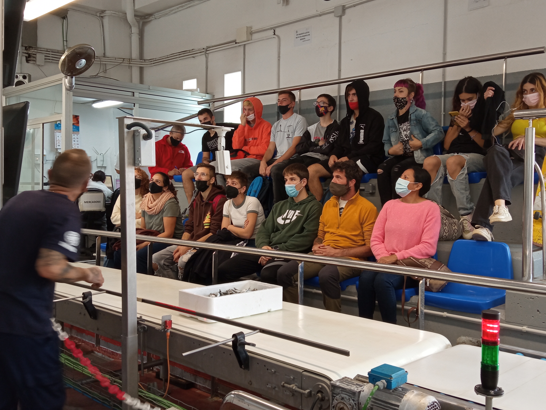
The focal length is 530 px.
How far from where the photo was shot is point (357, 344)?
181cm

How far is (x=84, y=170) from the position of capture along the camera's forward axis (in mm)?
2011

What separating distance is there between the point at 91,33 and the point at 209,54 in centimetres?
232

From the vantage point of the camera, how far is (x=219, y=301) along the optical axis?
2.07 m

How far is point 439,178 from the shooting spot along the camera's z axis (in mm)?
4067

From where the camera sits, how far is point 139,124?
6.10 ft

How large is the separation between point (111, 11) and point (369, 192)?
21.6 ft

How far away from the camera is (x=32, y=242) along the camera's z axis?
1.83 m

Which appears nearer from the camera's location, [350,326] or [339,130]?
[350,326]

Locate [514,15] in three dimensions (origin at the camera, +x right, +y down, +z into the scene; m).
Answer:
(2.24, -1.76, 4.85)

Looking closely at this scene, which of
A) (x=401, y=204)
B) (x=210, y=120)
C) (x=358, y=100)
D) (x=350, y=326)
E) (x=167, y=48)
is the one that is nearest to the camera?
(x=350, y=326)

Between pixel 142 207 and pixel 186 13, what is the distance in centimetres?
445

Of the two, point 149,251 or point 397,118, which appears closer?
point 149,251

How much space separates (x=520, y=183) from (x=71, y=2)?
6.62m

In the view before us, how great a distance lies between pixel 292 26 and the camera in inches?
274

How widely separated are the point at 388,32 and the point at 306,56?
49.5 inches

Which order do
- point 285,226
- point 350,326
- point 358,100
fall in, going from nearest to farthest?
point 350,326 < point 285,226 < point 358,100

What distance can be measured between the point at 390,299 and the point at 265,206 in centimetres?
234

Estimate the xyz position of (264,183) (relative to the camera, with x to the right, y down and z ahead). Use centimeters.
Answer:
(-9, -21, 528)

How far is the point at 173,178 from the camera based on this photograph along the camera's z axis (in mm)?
6769

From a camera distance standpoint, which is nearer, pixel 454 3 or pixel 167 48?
pixel 454 3

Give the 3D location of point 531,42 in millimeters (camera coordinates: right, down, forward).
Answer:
(2356, -1477, 4751)

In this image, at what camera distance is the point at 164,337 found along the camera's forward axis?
2025mm
